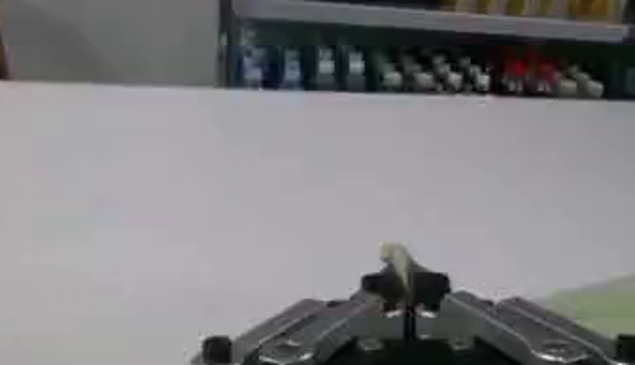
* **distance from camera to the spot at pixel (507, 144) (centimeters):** 49
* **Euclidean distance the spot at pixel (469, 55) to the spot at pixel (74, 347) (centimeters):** 141
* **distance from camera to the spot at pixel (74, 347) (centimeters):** 26
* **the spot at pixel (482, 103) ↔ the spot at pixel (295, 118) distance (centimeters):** 19
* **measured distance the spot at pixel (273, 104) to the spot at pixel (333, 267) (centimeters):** 24
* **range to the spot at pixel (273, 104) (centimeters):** 53
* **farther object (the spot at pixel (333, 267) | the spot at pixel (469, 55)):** spot at pixel (469, 55)
